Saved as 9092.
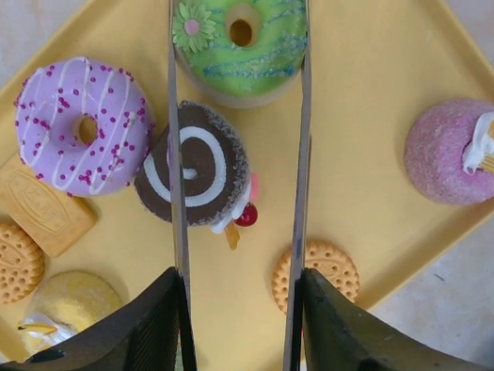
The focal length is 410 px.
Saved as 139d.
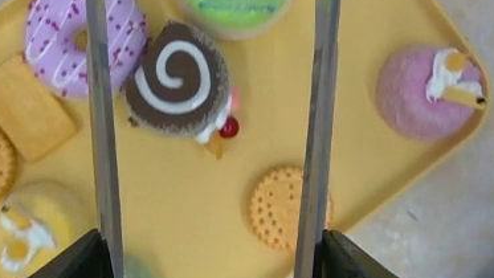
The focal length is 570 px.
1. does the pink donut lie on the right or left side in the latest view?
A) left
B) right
A)
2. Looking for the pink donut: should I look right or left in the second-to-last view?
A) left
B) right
A)
